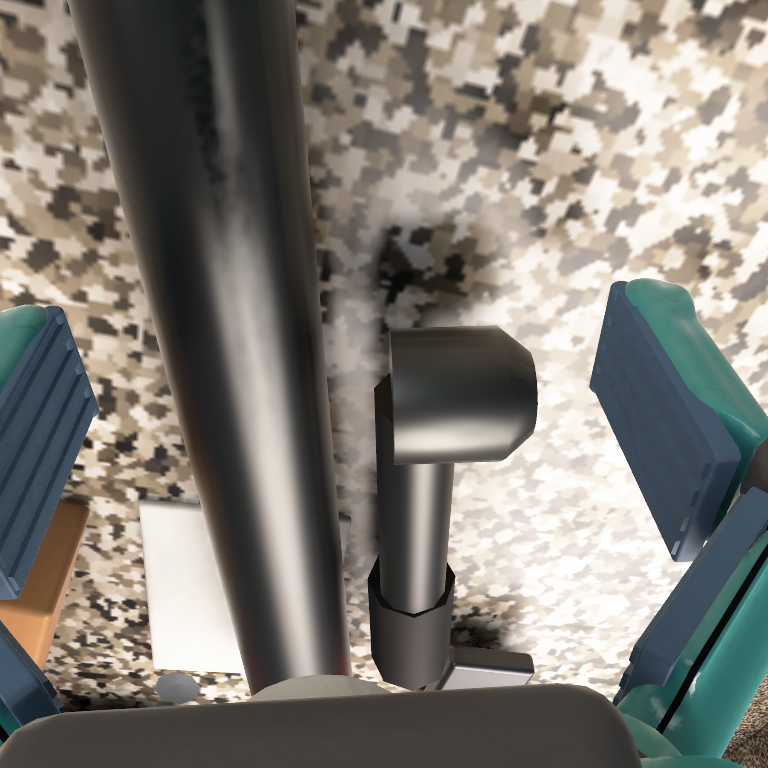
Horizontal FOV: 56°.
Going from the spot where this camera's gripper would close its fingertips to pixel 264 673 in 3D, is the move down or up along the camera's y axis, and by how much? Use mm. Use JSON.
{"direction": "down", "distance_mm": 86}

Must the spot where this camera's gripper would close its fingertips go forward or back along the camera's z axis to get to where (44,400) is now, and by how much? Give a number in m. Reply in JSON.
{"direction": "back", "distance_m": 0.018}

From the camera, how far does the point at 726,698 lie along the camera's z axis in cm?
7.8

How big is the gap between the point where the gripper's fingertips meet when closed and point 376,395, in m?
0.017

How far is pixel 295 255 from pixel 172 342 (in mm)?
28

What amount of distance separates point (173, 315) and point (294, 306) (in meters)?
0.021

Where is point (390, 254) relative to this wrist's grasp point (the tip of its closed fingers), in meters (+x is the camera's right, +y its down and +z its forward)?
(0.009, -0.020, 0.019)

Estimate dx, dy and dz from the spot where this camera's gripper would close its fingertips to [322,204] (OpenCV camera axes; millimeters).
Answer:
(-5, -29, 12)

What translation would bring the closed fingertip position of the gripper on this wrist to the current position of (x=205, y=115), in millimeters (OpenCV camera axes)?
(-17, -30, -34)

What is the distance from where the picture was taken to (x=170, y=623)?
0.783ft

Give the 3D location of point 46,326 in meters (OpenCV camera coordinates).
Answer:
(-0.057, -0.010, 0.121)

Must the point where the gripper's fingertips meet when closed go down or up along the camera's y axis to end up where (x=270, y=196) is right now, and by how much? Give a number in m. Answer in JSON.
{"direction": "up", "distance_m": 0.022}

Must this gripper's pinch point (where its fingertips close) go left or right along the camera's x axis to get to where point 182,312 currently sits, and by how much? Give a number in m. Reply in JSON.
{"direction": "left", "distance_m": 0.027}

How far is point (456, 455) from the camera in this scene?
0.464 ft

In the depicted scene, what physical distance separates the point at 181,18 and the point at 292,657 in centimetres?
15.4

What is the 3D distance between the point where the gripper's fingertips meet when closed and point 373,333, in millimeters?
34

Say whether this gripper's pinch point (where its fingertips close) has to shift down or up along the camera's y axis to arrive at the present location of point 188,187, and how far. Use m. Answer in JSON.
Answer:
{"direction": "up", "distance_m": 0.022}

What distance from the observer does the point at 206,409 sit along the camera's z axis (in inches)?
5.38

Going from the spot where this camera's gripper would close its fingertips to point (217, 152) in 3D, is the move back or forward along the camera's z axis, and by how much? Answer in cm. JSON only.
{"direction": "back", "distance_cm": 3.1}

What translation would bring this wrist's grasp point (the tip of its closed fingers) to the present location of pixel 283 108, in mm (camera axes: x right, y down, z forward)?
(-7, -34, -27)
